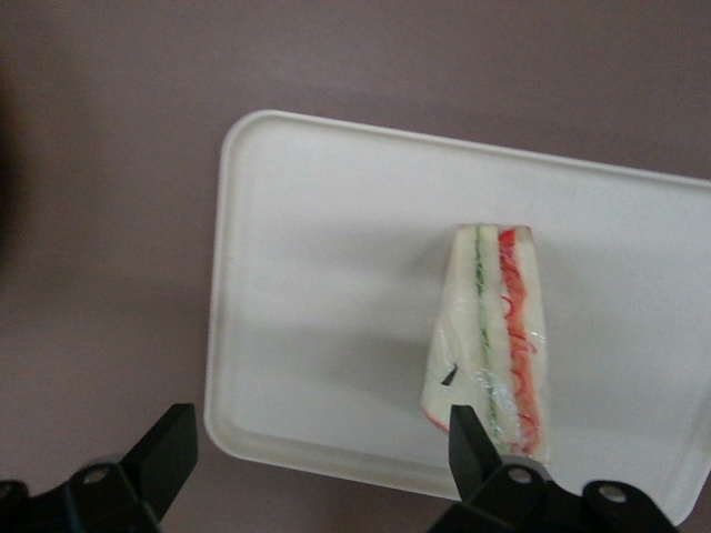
Own-frame vertical end effector shift toward the tray at pixel column 322, row 289: Up.
fingertip distance (the sandwich at pixel column 494, row 345): 114 millimeters.
the tray at pixel column 322, row 289 z-depth: 311 millimeters.
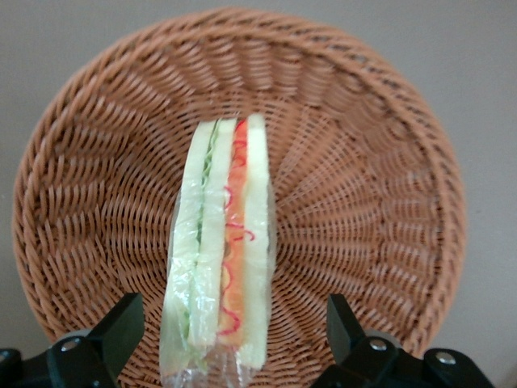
Own-frame vertical end effector shift toward the round reddish-brown basket at pixel column 371, row 202: Up.
fingertip distance (the sandwich at pixel column 222, row 242): 32 millimeters.
the round reddish-brown basket at pixel column 371, row 202 z-depth: 243 millimeters.
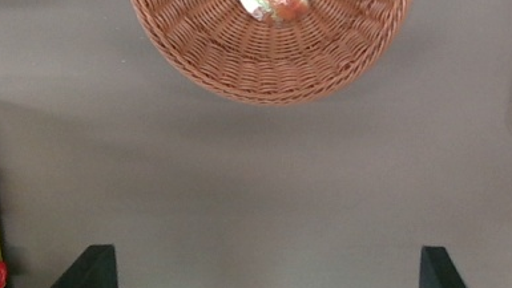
Own-frame vertical end effector shift toward the basket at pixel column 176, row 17: Up.
the basket z-depth: 561 millimeters.
